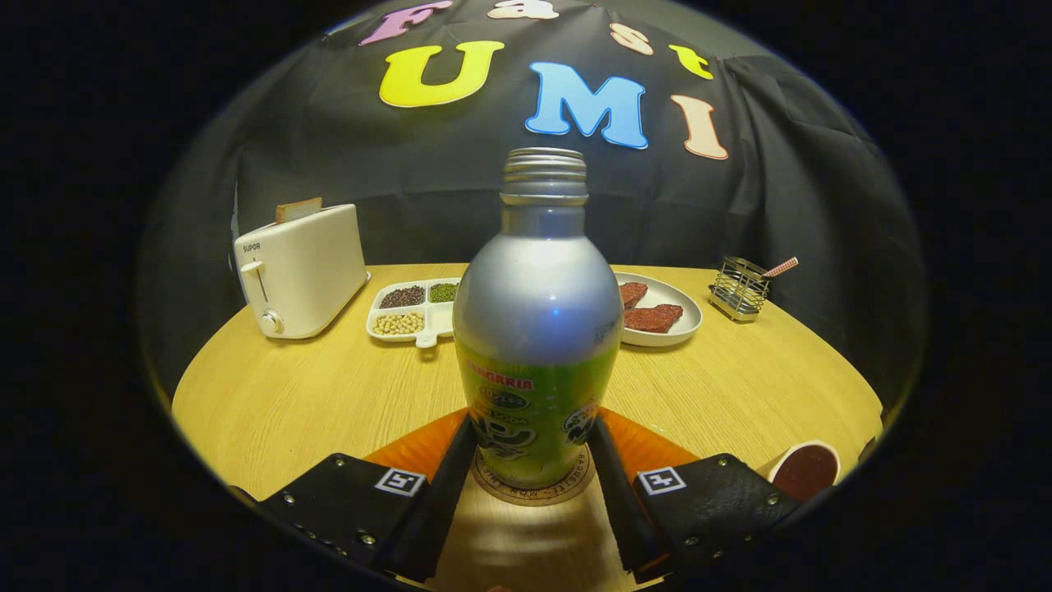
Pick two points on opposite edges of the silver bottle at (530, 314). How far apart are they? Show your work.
Physical size ≈ 5.8 cm
Opposite edges: (457, 292), (619, 341)
Size in pixels = sqrt((619 - 457)^2 + (341 - 292)^2) = 169 px
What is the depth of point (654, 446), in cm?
9.3
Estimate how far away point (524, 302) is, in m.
0.076
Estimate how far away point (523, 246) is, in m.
0.082
